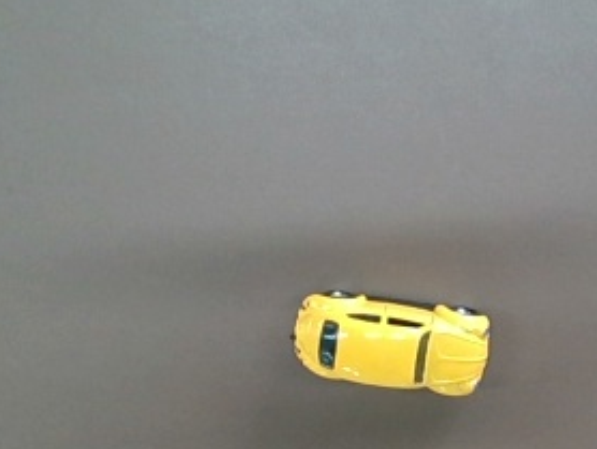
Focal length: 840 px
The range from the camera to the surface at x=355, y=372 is 433mm.
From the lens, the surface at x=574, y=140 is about 435mm away.
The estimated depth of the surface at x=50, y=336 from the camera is 484mm.
